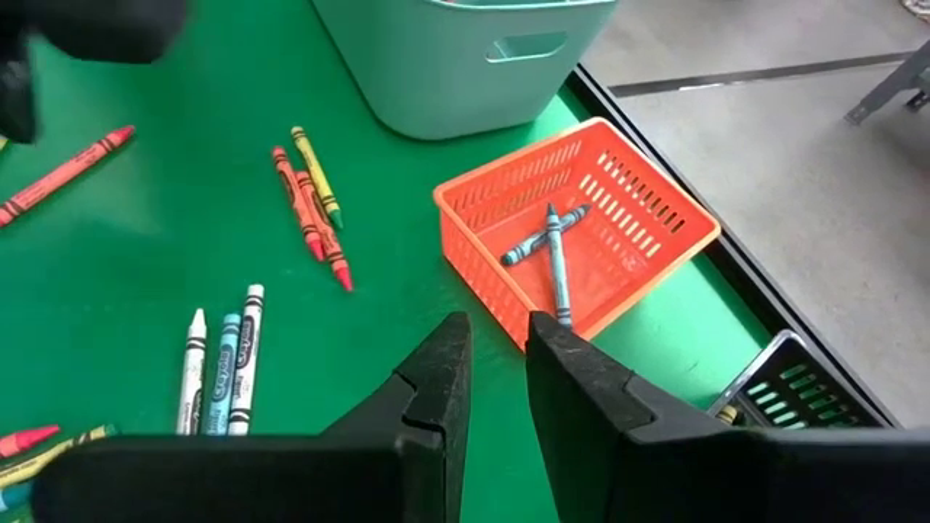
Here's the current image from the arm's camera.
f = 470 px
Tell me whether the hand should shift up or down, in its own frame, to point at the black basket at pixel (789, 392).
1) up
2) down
2) down
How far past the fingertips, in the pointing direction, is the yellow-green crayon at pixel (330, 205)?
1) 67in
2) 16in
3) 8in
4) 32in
3) 8in
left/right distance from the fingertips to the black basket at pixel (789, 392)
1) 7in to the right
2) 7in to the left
1) 7in to the right
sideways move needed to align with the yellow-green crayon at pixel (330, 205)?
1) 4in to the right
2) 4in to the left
2) 4in to the left
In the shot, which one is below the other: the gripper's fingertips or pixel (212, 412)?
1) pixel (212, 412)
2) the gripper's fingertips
1) pixel (212, 412)
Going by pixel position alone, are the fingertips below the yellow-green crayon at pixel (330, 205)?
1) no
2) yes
2) yes
